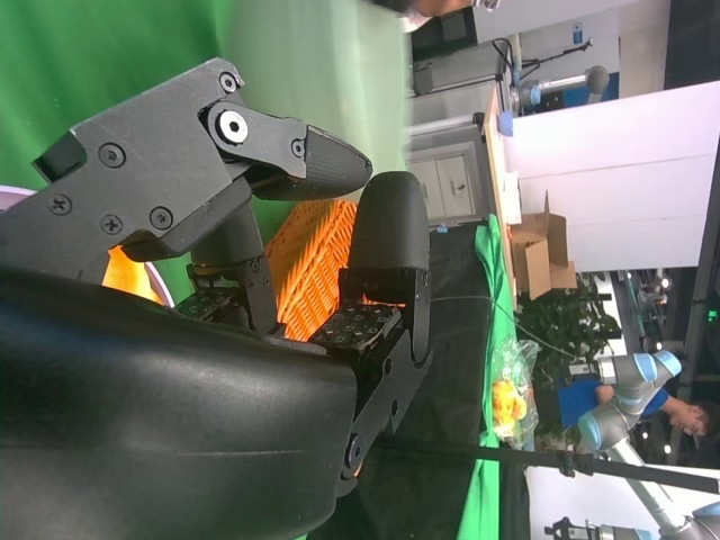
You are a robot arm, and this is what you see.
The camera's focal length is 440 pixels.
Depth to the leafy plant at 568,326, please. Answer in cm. The leafy plant at 568,326 sits about 483.9 cm away.
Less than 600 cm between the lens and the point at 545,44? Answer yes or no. Yes.
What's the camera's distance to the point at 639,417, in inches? 59.3 in or so.
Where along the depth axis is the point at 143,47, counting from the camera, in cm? The point at 143,47 sits about 31.0 cm away.
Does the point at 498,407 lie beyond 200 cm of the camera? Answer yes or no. No.
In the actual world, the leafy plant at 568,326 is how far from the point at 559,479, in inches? Just about 147.0 in.
